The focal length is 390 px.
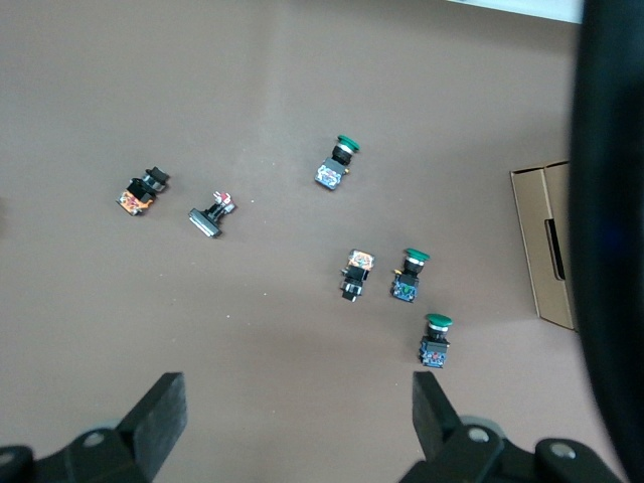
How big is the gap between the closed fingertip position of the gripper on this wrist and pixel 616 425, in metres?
0.200

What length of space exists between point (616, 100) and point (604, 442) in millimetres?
673

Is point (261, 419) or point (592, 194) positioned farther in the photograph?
point (261, 419)

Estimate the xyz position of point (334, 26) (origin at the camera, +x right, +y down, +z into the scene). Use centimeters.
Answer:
(1.6, -33.3, 59.5)

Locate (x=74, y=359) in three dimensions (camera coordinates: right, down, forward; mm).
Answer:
(-392, 184, 607)

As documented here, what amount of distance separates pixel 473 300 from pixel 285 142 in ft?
1.285

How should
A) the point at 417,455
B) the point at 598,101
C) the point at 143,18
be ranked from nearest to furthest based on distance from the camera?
the point at 598,101 → the point at 143,18 → the point at 417,455

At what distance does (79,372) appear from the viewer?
1.995 ft

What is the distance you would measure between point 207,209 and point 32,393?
40.4 cm

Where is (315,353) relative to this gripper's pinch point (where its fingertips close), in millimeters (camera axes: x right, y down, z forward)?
(-4, 117, 458)

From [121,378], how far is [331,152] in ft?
1.597

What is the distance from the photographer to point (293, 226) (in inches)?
23.98

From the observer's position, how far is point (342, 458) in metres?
0.633

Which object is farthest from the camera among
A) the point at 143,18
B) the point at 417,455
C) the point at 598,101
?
the point at 417,455

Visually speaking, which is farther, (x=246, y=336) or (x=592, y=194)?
(x=246, y=336)

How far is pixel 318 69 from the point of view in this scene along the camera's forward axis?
59.7 cm

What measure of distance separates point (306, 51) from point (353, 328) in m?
0.438

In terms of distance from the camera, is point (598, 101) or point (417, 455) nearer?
point (598, 101)

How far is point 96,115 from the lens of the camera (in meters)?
0.588

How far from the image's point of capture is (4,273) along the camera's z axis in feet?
1.950

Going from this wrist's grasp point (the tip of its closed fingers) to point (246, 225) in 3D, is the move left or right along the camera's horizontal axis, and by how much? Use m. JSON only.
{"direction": "left", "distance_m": 0.111}

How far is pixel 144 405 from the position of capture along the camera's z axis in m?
0.125

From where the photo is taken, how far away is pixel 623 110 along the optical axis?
0.219 metres

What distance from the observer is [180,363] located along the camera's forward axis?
61.4cm

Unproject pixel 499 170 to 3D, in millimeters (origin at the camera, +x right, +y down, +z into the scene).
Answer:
(279, -116, 618)

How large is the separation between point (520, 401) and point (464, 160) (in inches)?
16.12

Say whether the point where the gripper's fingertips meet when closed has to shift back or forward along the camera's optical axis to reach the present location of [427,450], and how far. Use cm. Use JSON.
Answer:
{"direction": "back", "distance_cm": 3.5}
